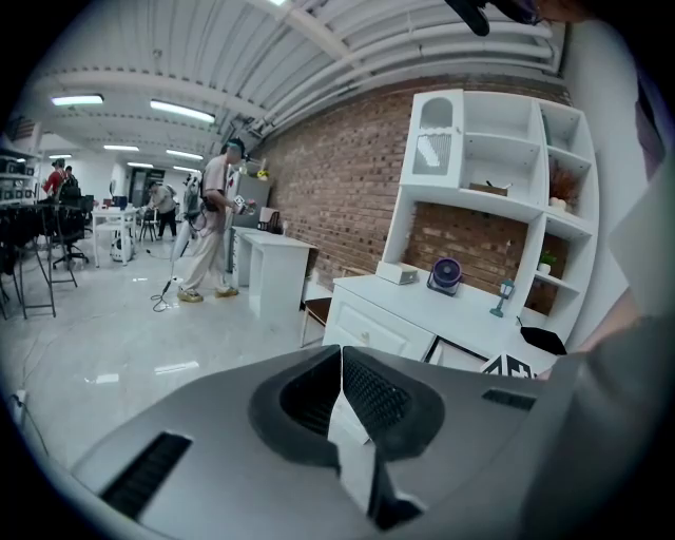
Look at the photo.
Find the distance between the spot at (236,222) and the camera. Around 2046 mm.
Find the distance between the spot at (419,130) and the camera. Around 659 mm.
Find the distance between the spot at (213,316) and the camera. Around 1185 mm.
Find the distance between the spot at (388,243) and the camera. Around 830 mm.
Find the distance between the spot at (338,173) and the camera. Around 1449 mm.
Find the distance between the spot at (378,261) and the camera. Around 1213 mm.
